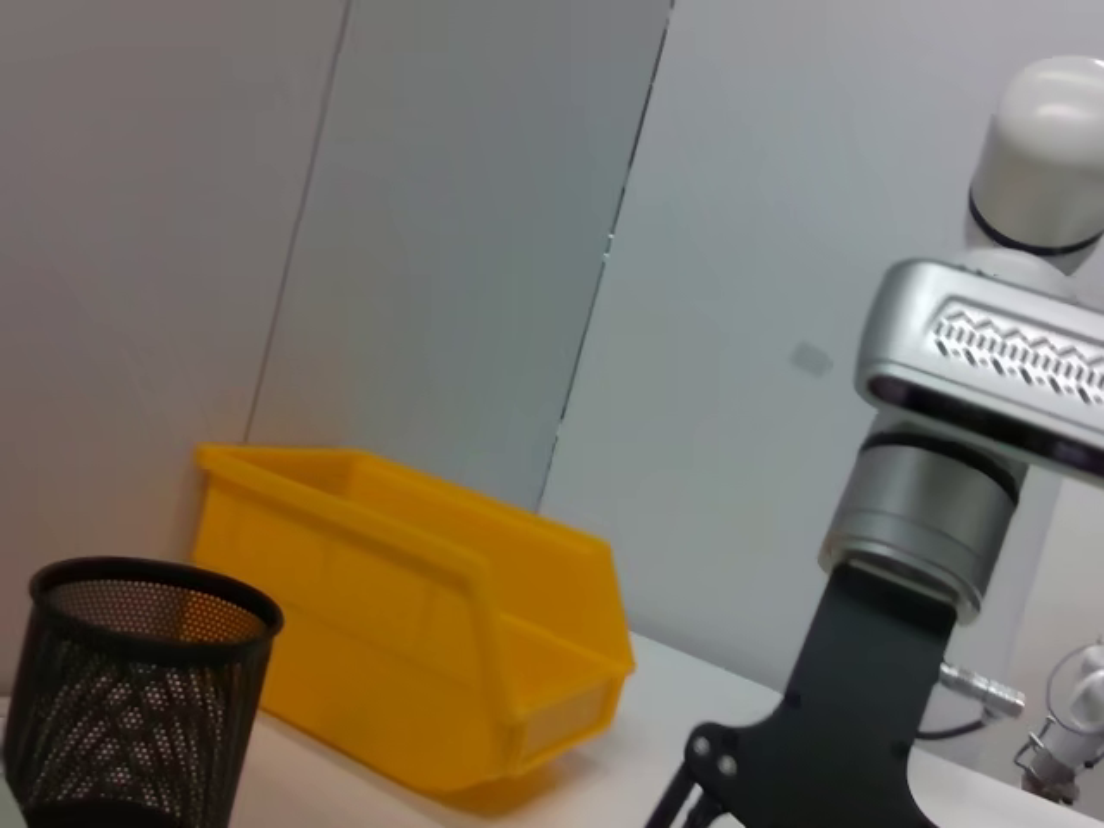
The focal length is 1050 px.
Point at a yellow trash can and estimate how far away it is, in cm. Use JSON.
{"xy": [416, 630], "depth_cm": 48.8}
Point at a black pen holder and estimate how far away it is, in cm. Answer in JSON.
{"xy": [130, 692], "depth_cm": 32.5}
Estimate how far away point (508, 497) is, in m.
0.886
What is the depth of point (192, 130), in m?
0.495
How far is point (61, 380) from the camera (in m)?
0.469
